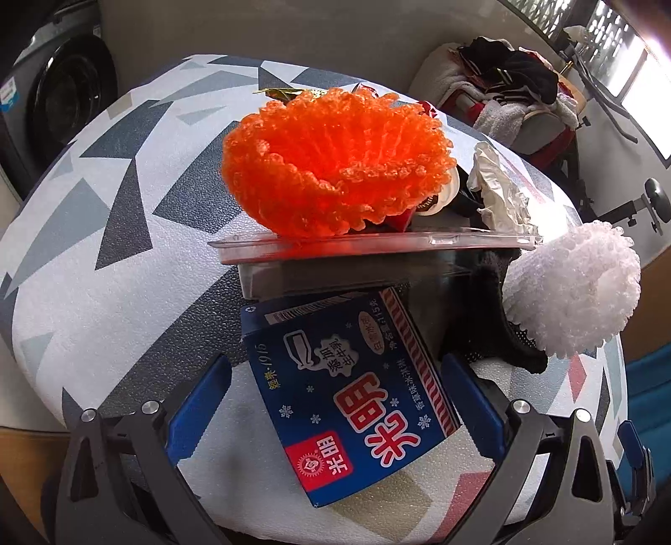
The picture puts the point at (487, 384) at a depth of 3.1 inches.
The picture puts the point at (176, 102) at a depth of 9.4 inches.
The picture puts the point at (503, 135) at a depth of 24.0 inches.
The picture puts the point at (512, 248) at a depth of 4.2 inches.
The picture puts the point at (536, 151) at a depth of 28.0 inches.
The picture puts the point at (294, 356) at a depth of 4.1 inches.
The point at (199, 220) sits 6.6 inches from the camera.
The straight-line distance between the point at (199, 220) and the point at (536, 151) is 46.2 inches.
